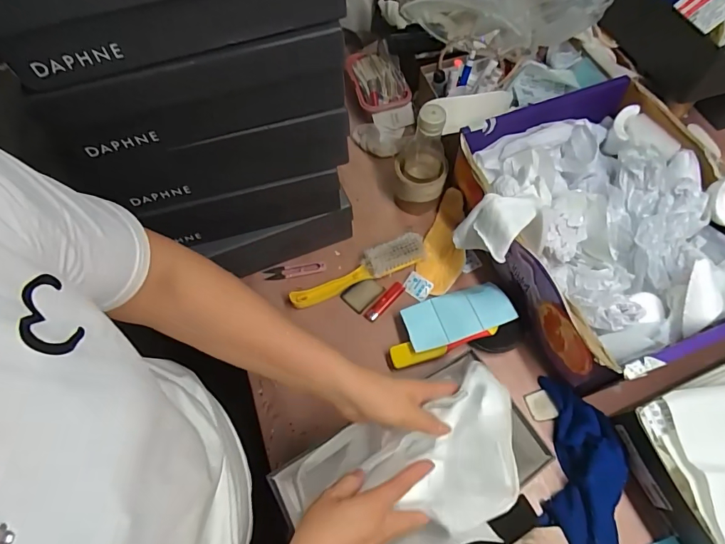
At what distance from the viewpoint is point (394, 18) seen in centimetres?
77.0

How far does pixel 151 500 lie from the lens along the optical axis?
28.2cm

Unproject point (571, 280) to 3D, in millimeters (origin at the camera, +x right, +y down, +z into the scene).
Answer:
(289, 12, 596)

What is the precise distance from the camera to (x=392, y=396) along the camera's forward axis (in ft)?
1.370

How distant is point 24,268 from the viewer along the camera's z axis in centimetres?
23.0

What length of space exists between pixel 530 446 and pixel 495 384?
108 millimetres

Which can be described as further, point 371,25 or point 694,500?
point 371,25

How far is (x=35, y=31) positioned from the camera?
339 mm

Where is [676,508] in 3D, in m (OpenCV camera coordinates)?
(0.363, 0.273, 0.498)

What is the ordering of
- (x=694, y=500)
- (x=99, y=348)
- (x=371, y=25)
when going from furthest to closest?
(x=371, y=25) > (x=694, y=500) > (x=99, y=348)

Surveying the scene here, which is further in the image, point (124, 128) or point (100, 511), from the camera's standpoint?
point (124, 128)

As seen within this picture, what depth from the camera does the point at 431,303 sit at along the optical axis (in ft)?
2.173

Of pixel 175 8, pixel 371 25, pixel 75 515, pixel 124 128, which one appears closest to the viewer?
pixel 75 515

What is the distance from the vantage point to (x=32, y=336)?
222 millimetres

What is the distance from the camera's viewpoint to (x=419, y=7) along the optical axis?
0.750 meters

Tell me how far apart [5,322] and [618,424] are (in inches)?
24.36

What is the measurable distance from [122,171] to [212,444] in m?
0.310

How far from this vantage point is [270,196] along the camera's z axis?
58.9 cm

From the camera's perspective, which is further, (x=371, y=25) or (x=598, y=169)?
(x=371, y=25)

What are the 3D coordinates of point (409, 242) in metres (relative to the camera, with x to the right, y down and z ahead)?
(0.077, -0.048, 0.701)

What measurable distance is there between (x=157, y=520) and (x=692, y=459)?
0.595m

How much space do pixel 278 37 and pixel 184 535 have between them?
42.7 cm

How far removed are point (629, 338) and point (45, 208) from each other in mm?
615
